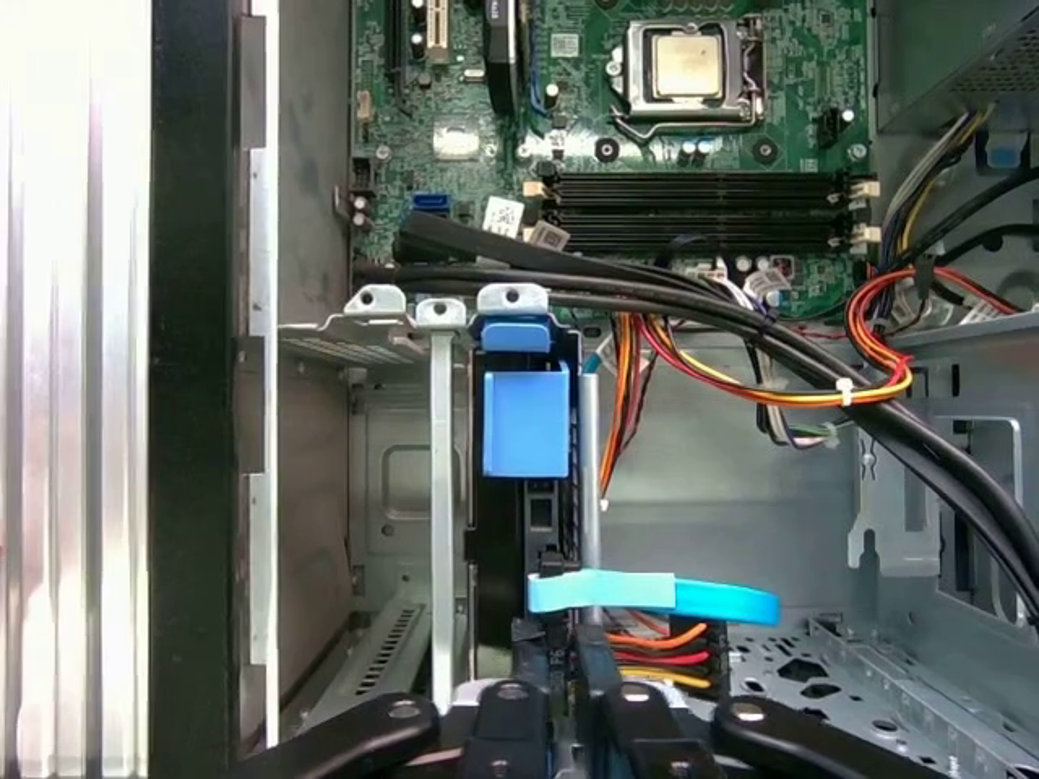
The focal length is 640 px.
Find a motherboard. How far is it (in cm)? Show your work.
Location: (619, 125)
Opposite edges: (353, 159), (869, 159)
Apparent size = 869 - 353 = 516 px
True size ≈ 24.2 cm
Distance from the camera = focal length · true size / apparent size = 640 · 24.2 / 516 = 30.0 cm
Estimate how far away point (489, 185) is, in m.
0.30
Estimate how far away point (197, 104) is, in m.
0.14
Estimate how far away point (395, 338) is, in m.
0.20
